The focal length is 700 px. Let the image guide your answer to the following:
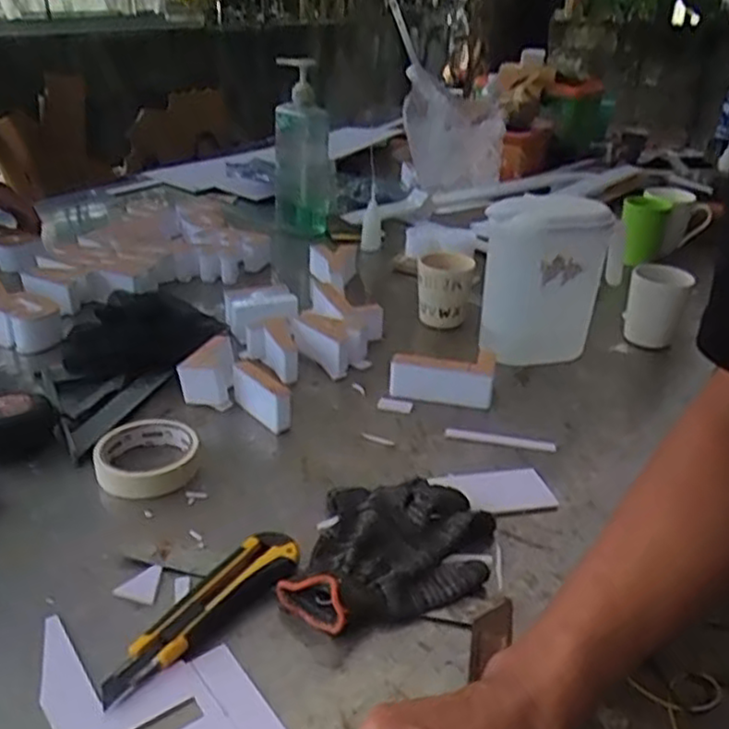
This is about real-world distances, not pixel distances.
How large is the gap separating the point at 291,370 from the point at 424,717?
47.8cm

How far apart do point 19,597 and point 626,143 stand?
1.58 m

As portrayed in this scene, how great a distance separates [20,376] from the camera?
0.83 metres

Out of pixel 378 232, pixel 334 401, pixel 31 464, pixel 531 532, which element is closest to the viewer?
pixel 531 532

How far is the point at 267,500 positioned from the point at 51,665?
0.21 meters

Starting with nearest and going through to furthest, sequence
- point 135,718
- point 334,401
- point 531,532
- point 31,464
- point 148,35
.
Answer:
point 135,718, point 531,532, point 31,464, point 334,401, point 148,35

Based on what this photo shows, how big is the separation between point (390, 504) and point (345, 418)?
18.3 centimetres

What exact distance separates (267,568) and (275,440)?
19.6 centimetres

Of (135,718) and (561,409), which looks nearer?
(135,718)

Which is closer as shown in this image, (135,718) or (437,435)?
(135,718)

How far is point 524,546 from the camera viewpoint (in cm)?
57.6

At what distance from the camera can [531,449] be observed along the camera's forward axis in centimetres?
69.6

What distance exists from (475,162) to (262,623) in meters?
1.19

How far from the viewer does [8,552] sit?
1.801ft

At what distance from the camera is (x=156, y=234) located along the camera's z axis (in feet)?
3.79

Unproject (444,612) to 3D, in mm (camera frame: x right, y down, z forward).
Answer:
(58, 179, 508)

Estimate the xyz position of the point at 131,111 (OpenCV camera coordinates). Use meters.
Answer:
(-0.711, -0.773, 2.145)

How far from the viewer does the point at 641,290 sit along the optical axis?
0.92 m

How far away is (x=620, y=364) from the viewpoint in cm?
90.0

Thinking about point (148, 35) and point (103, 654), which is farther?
point (148, 35)

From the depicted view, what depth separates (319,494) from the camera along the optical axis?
622 millimetres

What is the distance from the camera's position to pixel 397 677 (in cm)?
45.9

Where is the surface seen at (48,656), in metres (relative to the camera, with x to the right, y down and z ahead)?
(-0.206, 0.190, 0.458)
